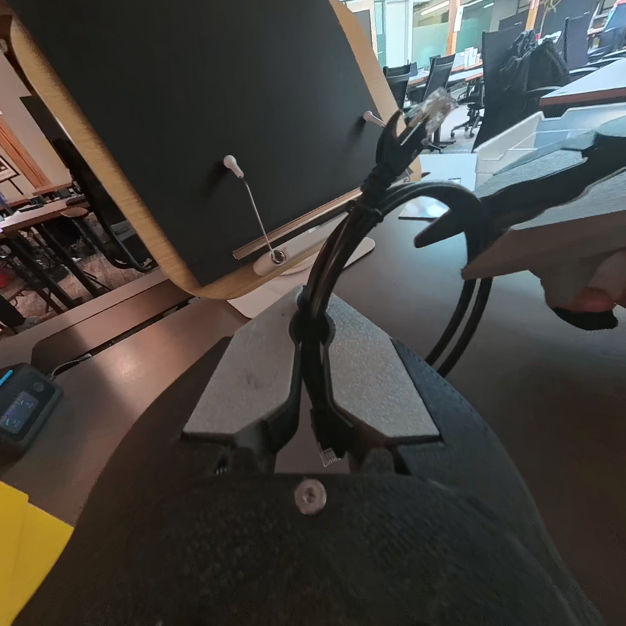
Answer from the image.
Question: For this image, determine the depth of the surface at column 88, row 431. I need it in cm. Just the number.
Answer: 23.4

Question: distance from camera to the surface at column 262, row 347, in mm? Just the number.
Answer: 91

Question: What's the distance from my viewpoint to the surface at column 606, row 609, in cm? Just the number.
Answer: 11.1

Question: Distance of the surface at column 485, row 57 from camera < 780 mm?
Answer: No

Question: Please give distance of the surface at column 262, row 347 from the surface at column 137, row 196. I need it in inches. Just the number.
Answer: 7.0

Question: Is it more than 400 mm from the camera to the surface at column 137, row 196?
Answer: No

